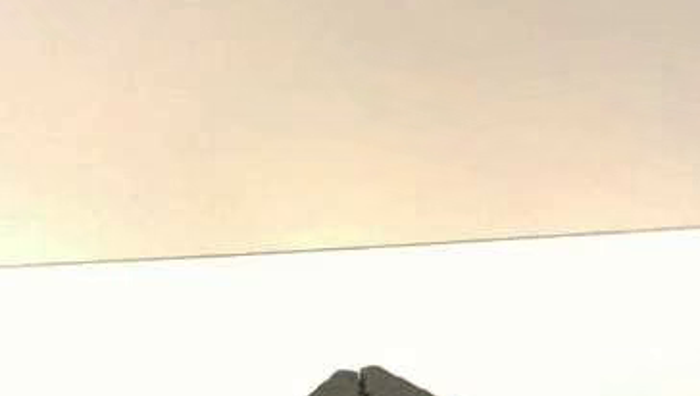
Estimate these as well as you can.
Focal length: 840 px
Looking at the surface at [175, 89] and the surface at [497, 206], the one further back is the surface at [497, 206].
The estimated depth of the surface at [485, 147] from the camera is 0.690 m.
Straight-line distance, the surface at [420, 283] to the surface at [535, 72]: 0.191 m.
